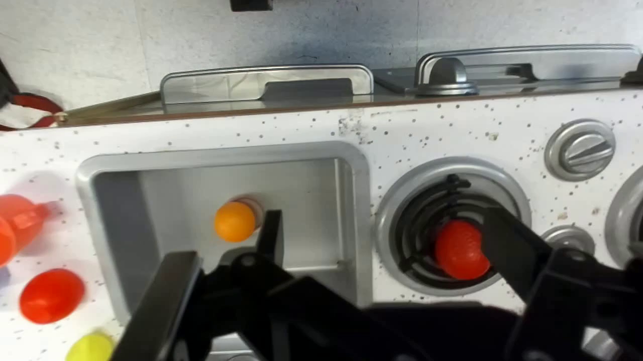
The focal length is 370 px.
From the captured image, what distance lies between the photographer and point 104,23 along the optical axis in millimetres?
869

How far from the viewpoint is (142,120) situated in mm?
328

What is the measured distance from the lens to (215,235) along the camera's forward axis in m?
0.428

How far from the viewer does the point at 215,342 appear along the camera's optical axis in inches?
15.60

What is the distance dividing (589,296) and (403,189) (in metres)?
0.226

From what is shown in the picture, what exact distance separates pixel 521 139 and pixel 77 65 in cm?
99.9

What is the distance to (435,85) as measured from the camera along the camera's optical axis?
1.084 ft

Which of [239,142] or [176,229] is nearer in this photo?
[239,142]

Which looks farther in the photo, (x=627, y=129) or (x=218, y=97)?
(x=218, y=97)

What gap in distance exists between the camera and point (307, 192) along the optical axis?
1.331ft

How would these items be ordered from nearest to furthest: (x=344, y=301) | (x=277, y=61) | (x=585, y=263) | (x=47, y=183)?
(x=344, y=301)
(x=585, y=263)
(x=47, y=183)
(x=277, y=61)

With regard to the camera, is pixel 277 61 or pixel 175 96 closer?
pixel 175 96

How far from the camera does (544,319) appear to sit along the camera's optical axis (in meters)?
0.081

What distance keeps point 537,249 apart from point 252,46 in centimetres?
85.8

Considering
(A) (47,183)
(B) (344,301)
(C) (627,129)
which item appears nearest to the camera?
(B) (344,301)

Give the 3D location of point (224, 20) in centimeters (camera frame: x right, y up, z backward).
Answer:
(-22.6, 37.8, -85.9)

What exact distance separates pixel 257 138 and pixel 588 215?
301mm

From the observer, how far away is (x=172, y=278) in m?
0.101

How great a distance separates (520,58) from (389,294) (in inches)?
11.63

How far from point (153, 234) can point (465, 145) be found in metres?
0.344

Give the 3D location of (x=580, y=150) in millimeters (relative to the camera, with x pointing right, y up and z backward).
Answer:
(211, 26, -301)

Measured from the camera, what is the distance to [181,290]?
0.096m

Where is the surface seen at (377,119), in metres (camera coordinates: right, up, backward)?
(0.047, 0.053, -0.307)
